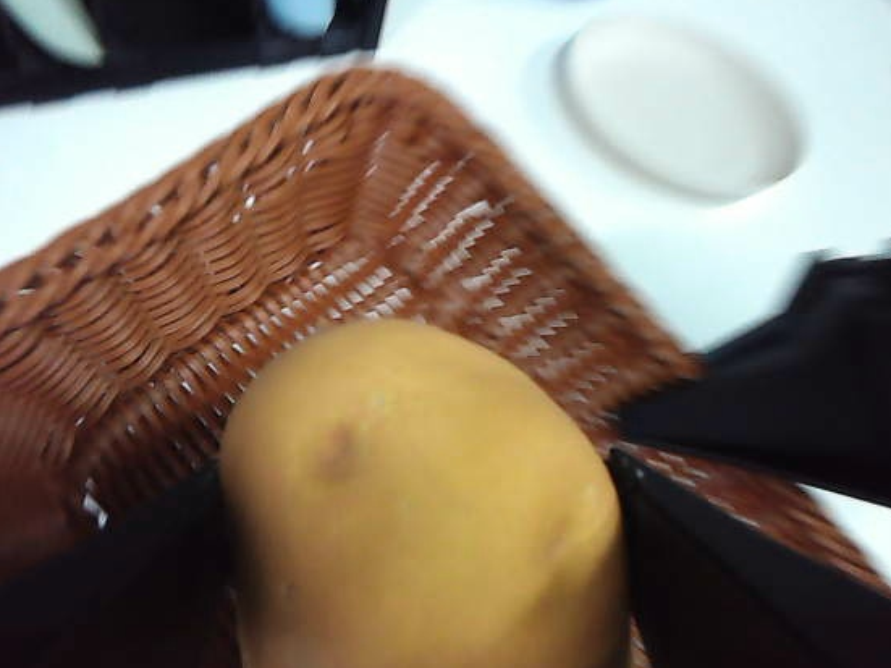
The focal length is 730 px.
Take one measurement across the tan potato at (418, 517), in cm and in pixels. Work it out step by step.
True size ≈ 5.8 cm
Opposite edges: (235, 517), (620, 517)
Size in pixels = 620 - 235 = 385 px
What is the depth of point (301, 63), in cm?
51.5
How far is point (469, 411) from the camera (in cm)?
10.7
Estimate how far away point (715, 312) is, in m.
0.476
